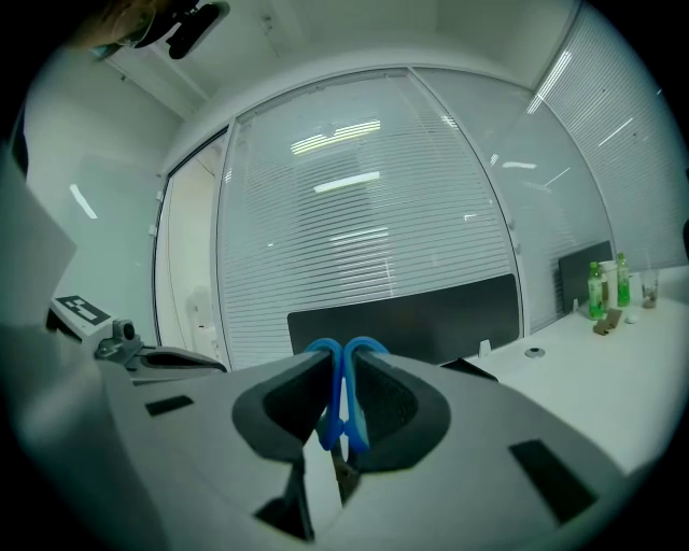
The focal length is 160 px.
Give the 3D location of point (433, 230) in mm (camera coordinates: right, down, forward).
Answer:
(311, -142, 509)

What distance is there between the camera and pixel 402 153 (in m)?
0.553

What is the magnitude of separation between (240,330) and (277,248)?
0.394 meters

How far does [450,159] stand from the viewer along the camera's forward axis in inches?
20.03

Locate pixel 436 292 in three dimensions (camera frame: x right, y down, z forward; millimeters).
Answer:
(284, 62, 452)

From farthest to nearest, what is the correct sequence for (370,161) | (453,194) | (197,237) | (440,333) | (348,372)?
(197,237) > (370,161) > (453,194) > (440,333) > (348,372)

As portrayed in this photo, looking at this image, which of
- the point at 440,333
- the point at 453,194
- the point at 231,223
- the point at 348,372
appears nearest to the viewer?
the point at 348,372

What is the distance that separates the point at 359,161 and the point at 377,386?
0.723m

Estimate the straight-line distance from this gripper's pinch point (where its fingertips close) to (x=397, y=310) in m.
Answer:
0.408

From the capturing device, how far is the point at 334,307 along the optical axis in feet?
1.663

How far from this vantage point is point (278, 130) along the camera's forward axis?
2.297 ft

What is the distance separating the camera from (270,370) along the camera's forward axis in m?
0.072

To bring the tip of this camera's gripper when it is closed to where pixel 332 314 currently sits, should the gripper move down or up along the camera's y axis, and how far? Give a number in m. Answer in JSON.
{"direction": "down", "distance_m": 0.084}

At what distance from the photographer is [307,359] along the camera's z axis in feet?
0.312

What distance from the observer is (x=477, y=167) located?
1.578 ft

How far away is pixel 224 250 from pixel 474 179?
112.3 centimetres

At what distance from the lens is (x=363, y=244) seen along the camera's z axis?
0.555m

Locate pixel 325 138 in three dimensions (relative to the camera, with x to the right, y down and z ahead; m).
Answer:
(-0.082, -0.628, 0.633)

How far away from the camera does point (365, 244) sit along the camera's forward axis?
553 mm

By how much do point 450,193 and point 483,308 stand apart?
0.422m

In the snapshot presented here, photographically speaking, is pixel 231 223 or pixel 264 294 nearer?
pixel 264 294

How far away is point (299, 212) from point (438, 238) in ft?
1.725

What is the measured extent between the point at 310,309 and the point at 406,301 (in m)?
0.327

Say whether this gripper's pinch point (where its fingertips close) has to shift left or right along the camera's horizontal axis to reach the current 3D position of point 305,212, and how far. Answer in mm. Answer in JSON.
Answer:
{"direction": "left", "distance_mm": 142}

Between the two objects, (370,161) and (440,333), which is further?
(370,161)

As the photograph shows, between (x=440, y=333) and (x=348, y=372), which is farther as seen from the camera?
(x=440, y=333)

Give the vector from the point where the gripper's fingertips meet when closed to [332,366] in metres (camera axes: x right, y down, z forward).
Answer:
(-0.001, 0.017, 0.003)
